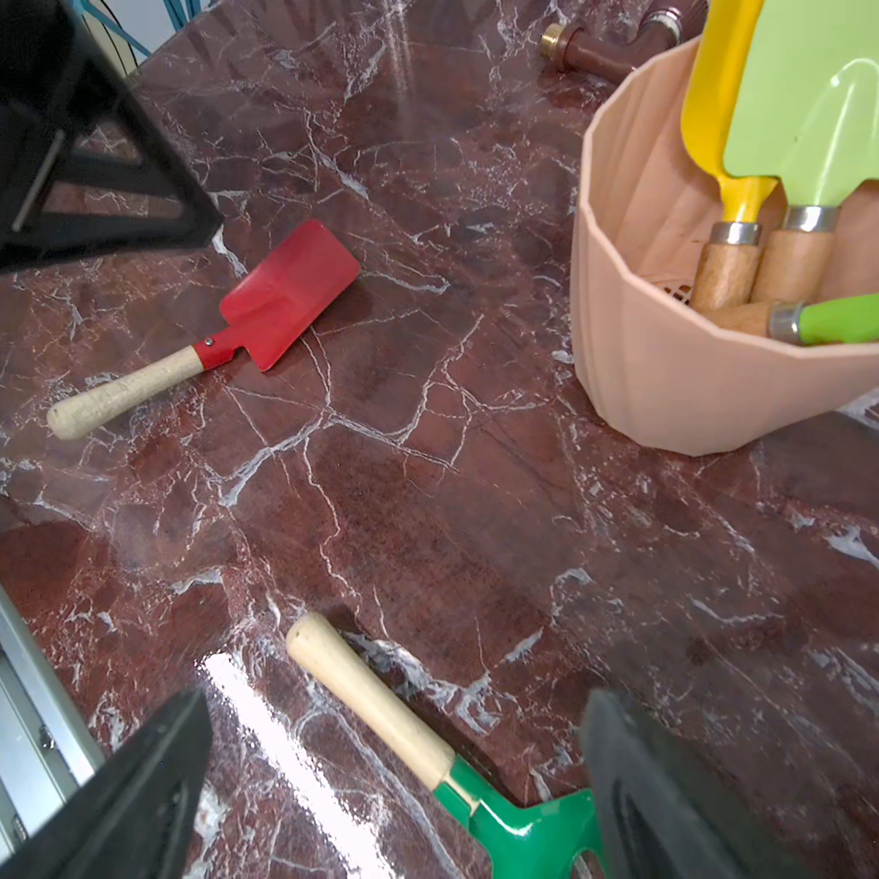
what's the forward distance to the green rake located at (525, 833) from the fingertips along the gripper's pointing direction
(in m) About 0.05 m
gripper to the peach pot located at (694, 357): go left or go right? Right
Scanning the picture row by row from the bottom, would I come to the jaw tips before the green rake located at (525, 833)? No
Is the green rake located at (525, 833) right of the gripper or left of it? Right
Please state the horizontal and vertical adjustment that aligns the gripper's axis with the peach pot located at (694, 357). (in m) Right by 0.10 m; up by 0.04 m
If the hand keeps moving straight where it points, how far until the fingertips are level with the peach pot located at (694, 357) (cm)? About 9 cm
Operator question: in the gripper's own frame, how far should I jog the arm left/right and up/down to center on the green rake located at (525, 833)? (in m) Right by 0.05 m; down by 0.14 m
